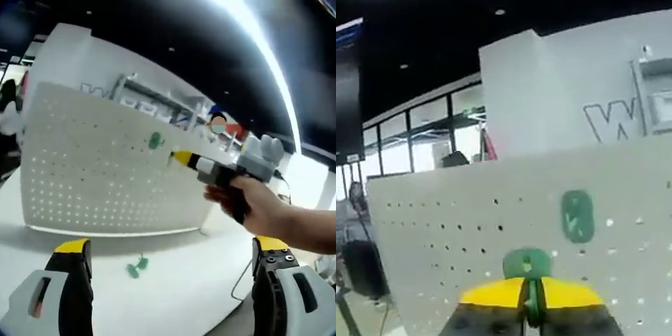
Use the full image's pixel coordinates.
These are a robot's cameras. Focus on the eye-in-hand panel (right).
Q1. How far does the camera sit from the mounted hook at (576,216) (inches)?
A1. Roughly 8.2 inches.

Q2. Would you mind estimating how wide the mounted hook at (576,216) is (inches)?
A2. Best guess: 1.1 inches.

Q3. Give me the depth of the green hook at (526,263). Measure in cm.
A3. About 12.2 centimeters.

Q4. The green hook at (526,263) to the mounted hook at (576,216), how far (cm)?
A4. Best guess: 9.6 centimeters.

